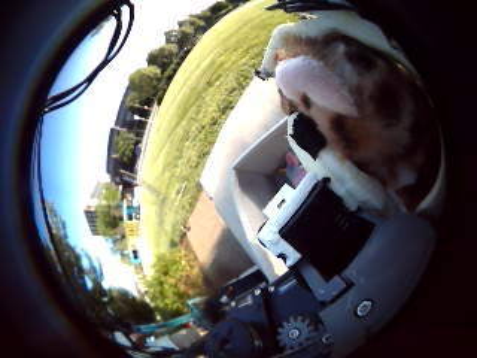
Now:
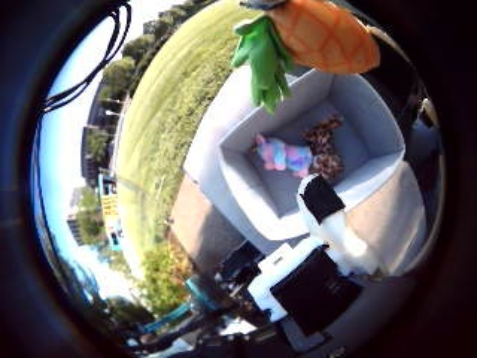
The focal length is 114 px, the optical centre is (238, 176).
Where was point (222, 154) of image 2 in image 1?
[235, 180]
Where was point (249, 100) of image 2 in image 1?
[274, 110]
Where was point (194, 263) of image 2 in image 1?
[205, 274]
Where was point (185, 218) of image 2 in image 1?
[201, 228]
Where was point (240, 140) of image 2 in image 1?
[262, 161]
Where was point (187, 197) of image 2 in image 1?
[204, 208]
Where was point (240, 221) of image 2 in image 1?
[256, 253]
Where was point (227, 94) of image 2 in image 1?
[248, 101]
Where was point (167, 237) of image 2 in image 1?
[182, 244]
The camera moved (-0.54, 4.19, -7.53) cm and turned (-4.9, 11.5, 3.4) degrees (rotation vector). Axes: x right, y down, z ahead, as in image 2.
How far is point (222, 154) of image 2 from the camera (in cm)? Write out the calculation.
Match in image 1: (235, 180)
Lens distortion: small
Without the rotation = (235, 180) rotated by (4.9, -11.5, -3.4) degrees = (212, 171)
Parallax in y = 171 - 154 = 17 px
Pixels from centre = 171 - 176 = -5 px
Depth = (focal length * move down - pixels from centre * move ahead) / parallax = (114 * 4.19 - (-5) * (-7.53)) / 17 = (477.66 - 37.65) / 17 = 440.01 / 17 = 25.9 cm
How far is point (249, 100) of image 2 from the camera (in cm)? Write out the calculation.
Match in image 1: (274, 110)
Lens distortion: too large to triangulate
Depth ~ 37.8 cm
